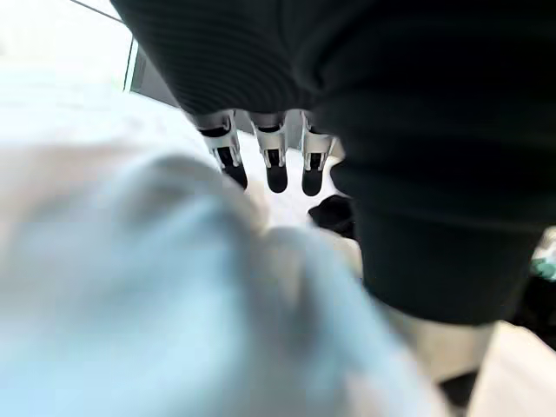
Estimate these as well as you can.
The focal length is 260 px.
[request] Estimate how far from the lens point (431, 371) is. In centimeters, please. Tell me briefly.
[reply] From the lens, point (431, 371) is about 5.7 centimeters away.
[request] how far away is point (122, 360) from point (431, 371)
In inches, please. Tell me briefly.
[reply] The Euclidean distance from point (431, 371) to point (122, 360) measures 2.6 inches.
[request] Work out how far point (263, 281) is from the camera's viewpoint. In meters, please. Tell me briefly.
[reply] From the viewpoint of this photo, point (263, 281) is 0.079 meters away.
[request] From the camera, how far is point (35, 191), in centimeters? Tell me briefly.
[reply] Point (35, 191) is at a depth of 8.3 centimeters.
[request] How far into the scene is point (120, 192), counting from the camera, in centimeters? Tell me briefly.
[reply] In this image, the depth of point (120, 192) is roughly 9.3 centimeters.
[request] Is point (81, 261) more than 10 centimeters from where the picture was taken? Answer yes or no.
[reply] no
